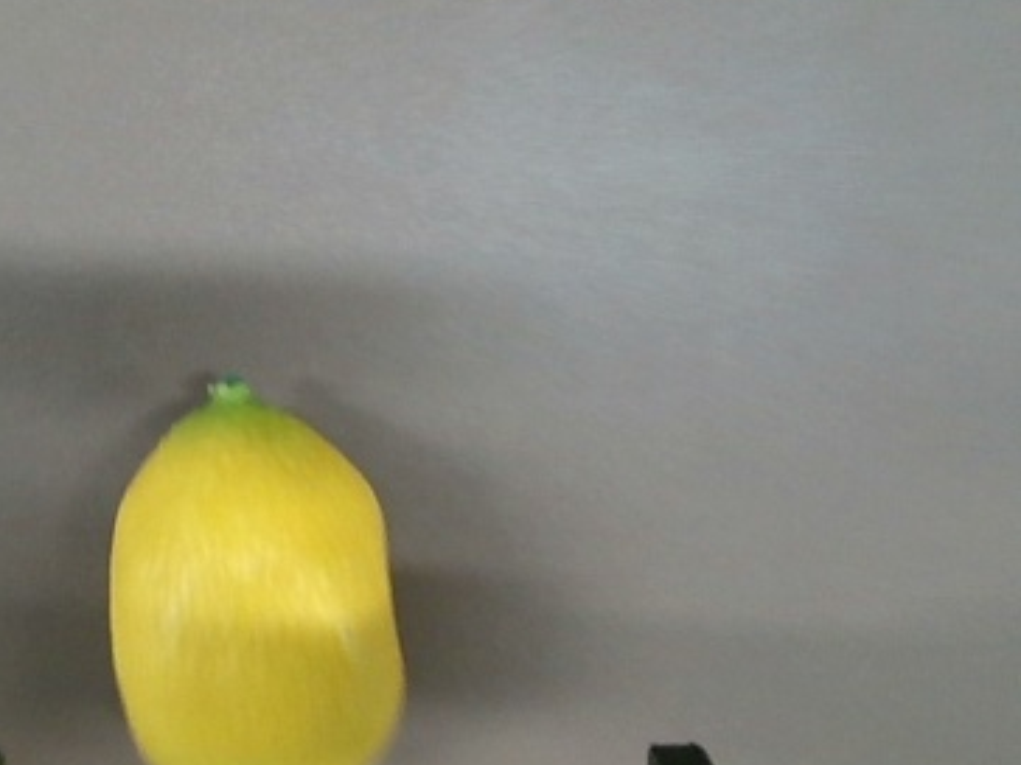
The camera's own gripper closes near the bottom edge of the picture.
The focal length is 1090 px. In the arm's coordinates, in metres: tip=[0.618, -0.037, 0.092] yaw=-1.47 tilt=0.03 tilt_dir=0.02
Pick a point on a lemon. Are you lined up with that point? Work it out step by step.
Lemon: pixel (248, 556)
Where the gripper would land: (346, 634)
Error right in the picture: about -0.018 m
Error up in the picture: about 0.017 m
Picture right, in the arm's axes = (cos(yaw), sin(yaw)) = (cos(-1.47), sin(-1.47)) = (0.101, -0.995)
Picture up, in the arm's axes = (-sin(yaw), cos(yaw)) = (0.995, 0.101)
Move = error right * picture right + error up * picture up = -0.018 * (0.101, -0.995) + 0.017 * (0.995, 0.101) = (0.015, 0.020) m
Goal = tip + move = (0.618, -0.037) + (0.015, 0.020) = (0.633, -0.017) m
Length of the move = sqrt(0.015^2 + 0.020^2) = 0.025 m
Lined up (within 0.02 m)? 0.025 >= 0.02, so no
